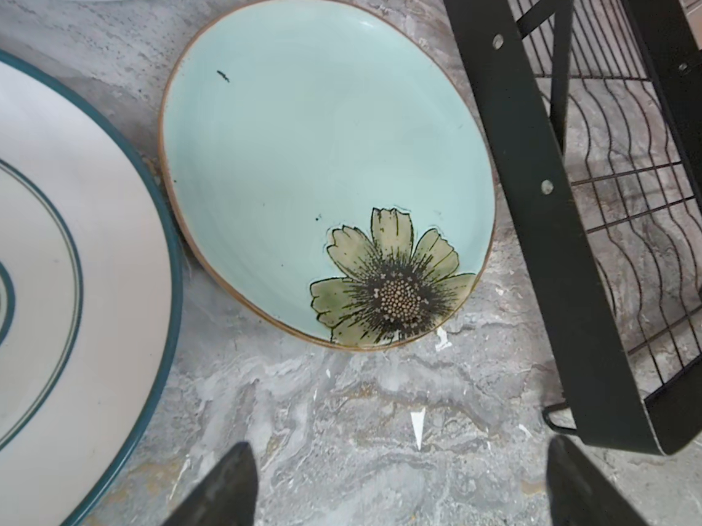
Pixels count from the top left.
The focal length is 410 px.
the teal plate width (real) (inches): 8
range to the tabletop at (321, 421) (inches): 8
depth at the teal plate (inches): 10
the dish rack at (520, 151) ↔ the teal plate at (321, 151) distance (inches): 5
